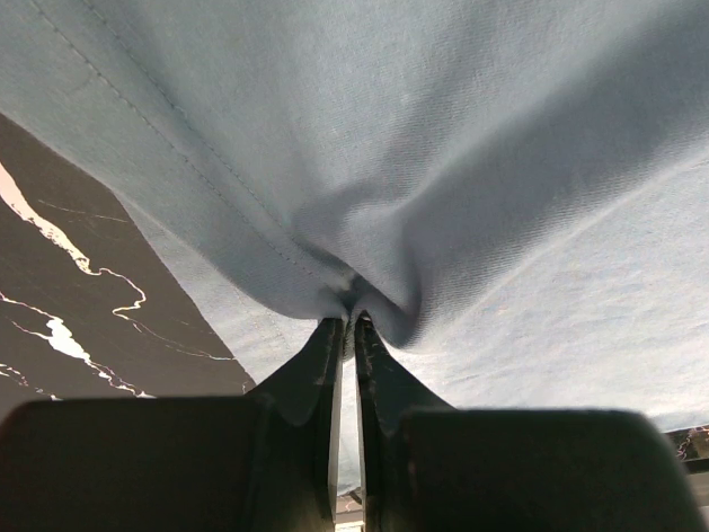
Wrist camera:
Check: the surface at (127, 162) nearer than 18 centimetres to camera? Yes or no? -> yes
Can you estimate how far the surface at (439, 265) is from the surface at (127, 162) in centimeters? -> roughly 9.6 centimetres
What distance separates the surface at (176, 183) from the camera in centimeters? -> roughly 12.1 centimetres
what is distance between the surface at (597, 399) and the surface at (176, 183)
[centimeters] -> roughly 24.7 centimetres
